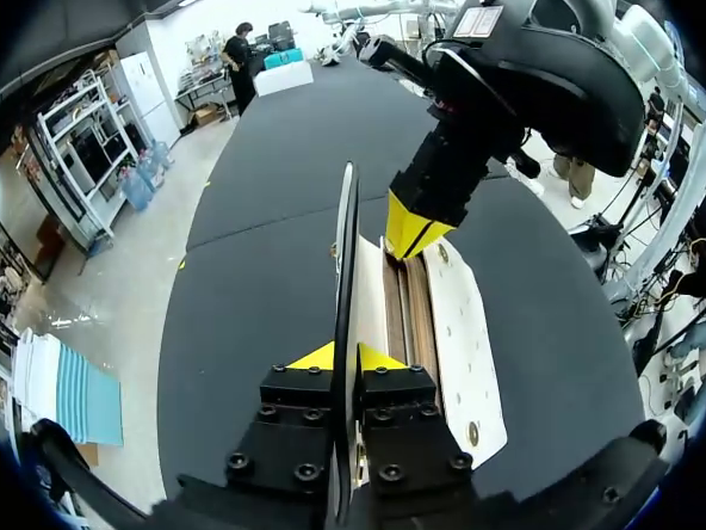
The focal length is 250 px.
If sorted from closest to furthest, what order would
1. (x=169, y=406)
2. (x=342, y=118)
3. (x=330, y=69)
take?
1. (x=169, y=406)
2. (x=342, y=118)
3. (x=330, y=69)

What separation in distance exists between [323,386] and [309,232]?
345 millimetres

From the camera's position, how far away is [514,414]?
206 millimetres

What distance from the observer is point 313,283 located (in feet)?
1.138

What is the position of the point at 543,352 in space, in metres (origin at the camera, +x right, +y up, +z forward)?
(0.242, -0.113, 0.239)

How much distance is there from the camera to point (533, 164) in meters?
0.145

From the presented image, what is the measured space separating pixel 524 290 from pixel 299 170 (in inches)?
19.49

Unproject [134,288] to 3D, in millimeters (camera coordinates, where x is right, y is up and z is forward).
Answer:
(-1795, -213, 1492)

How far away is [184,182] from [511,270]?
3.168 metres

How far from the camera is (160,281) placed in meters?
1.501

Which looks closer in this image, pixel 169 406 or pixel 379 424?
pixel 379 424

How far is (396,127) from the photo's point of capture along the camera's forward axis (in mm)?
608

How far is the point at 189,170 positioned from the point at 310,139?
2.884 metres

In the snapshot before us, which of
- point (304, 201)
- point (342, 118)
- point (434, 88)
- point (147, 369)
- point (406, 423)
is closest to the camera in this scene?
point (406, 423)

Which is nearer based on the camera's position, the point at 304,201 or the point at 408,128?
the point at 304,201

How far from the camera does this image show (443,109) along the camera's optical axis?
10.9cm

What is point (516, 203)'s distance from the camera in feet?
1.281

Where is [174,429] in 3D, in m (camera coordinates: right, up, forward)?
(-0.243, -0.230, 0.227)

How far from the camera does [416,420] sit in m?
0.068

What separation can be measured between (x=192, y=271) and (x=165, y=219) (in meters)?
2.288

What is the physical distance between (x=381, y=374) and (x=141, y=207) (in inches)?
133.12

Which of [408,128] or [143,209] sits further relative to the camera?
[143,209]

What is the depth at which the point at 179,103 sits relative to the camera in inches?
127.65
